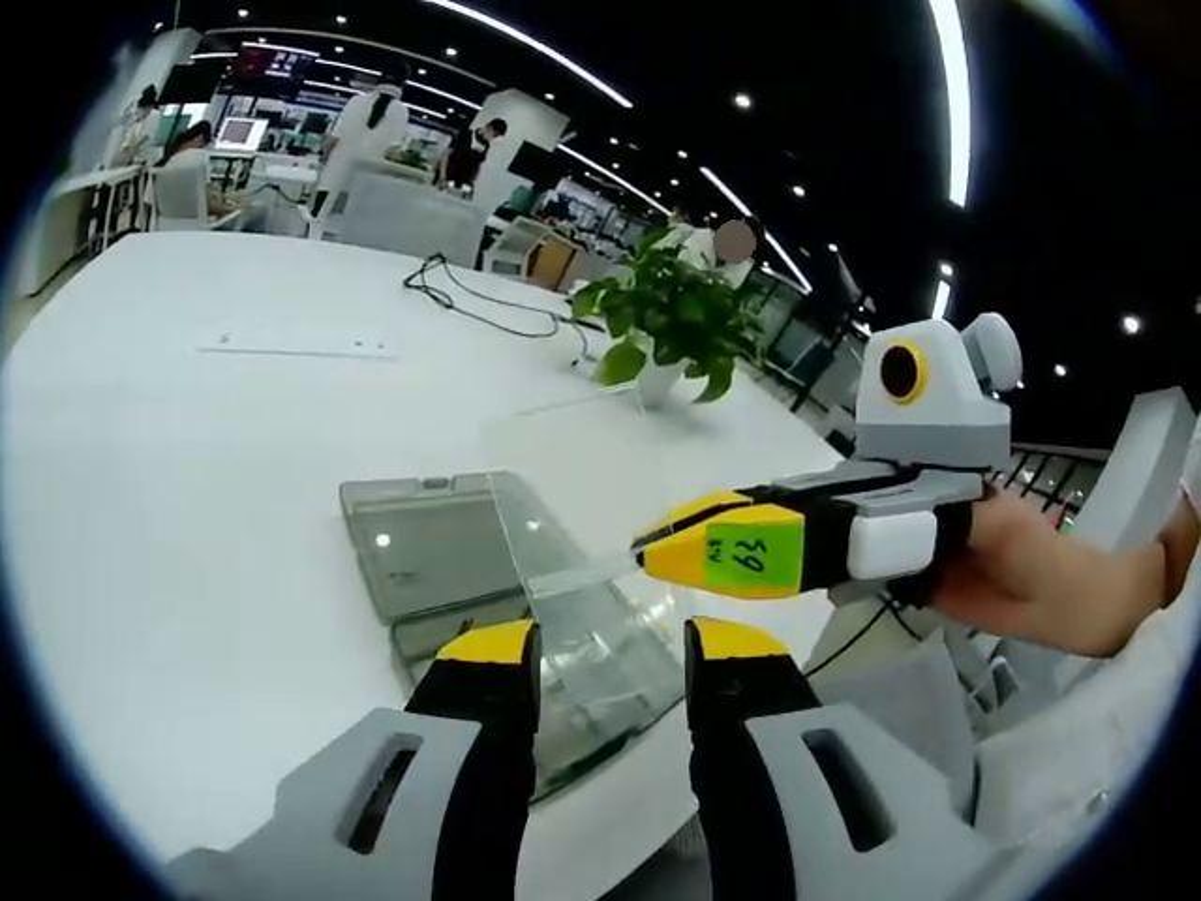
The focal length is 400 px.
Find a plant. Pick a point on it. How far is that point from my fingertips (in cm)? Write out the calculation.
Where the fingertips would meet: pixel (620, 634), depth ≈ 11.6 cm
Plant: pixel (668, 308), depth ≈ 61.9 cm
Ahead = object depth − fingertip depth = 61.9 − 11.6 = 50.3 cm
Right of the fingertips ≈ 9.5 cm
Down from the fingertips ≈ -28.9 cm
Distance = √(ahead² + right² + down²) = √(50.3² + 9.5² + (-28.9)²) = 58.8 cm
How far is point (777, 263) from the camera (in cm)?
470.4
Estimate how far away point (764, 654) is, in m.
0.08
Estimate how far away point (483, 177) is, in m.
3.13
